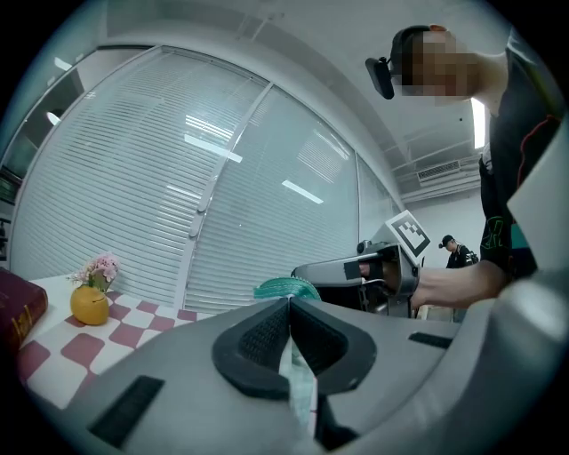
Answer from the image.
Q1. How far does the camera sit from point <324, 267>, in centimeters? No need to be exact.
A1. From the viewpoint of this photo, point <324, 267> is 15 cm away.

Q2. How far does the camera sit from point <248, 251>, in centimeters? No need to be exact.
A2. From the viewpoint of this photo, point <248, 251> is 56 cm away.

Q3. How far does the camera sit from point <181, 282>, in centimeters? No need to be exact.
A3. From the viewpoint of this photo, point <181, 282> is 37 cm away.

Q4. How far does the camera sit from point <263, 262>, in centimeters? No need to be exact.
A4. From the viewpoint of this photo, point <263, 262> is 59 cm away.

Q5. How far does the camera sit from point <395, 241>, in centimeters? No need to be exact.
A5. From the viewpoint of this photo, point <395, 241> is 14 cm away.

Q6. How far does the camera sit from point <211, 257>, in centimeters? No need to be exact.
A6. From the viewpoint of this photo, point <211, 257> is 47 cm away.

